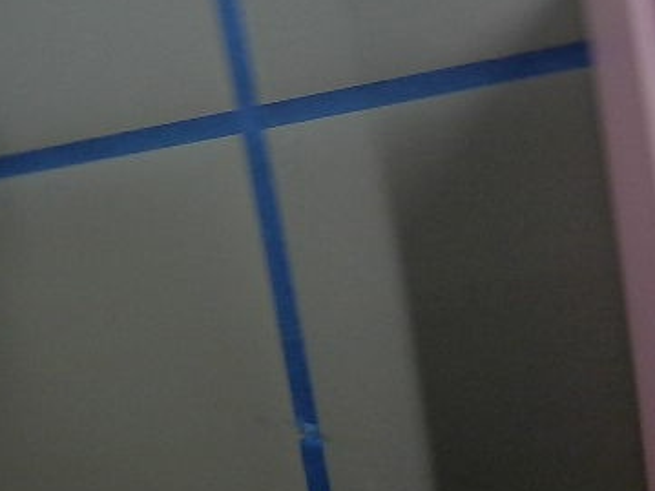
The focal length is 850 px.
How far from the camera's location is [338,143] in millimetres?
351

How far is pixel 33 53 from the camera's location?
357 millimetres

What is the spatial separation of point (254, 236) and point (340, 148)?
0.168 ft

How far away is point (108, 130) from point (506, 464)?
0.22 metres

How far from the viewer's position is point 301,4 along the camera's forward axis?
34.6cm

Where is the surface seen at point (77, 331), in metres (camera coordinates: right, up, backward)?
(-0.111, -0.038, -0.370)

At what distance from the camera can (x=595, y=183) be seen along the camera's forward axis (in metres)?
0.34

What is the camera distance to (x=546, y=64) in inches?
13.43

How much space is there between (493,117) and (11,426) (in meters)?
0.25

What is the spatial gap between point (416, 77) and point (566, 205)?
7.8cm

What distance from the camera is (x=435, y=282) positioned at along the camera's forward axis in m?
0.35

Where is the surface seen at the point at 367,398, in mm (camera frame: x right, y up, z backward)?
(17, -65, -362)

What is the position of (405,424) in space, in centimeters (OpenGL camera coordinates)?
(3.3, -7.6, -36.2)

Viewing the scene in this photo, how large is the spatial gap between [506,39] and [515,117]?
0.101 feet

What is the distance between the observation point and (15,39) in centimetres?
35.7

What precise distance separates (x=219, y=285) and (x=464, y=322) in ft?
0.34

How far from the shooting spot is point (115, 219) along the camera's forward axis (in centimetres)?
36.3

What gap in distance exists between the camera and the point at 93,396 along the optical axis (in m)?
0.37
